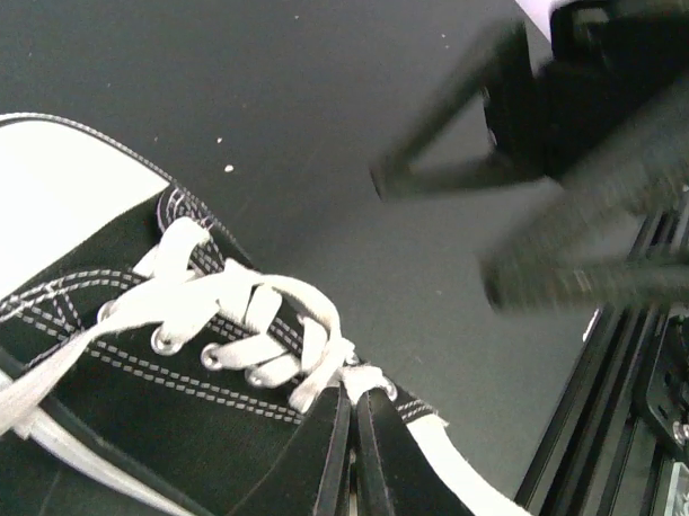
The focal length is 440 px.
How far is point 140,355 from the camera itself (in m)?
0.138

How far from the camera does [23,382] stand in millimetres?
125

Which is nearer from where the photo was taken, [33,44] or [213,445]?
[213,445]

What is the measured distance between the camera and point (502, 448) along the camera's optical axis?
0.238 m

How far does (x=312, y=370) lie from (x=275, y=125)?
6.43 inches

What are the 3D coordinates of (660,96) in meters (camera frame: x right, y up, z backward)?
(0.089, 0.046, -0.123)

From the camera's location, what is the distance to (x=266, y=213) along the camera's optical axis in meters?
0.227

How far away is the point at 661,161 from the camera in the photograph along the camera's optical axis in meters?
0.087

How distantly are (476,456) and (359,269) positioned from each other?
0.377 ft

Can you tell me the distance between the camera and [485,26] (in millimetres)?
468

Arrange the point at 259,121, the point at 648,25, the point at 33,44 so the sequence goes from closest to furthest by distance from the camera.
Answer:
1. the point at 648,25
2. the point at 33,44
3. the point at 259,121

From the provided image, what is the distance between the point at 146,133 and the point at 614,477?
331 mm

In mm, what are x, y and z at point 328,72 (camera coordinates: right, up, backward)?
(-11, 126, -301)

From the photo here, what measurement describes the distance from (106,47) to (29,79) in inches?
1.66

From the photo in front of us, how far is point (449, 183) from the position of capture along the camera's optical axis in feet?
0.566

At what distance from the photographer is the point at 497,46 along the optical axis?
6.07 inches

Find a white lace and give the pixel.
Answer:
(370, 381)

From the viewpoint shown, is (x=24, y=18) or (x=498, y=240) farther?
(x=498, y=240)
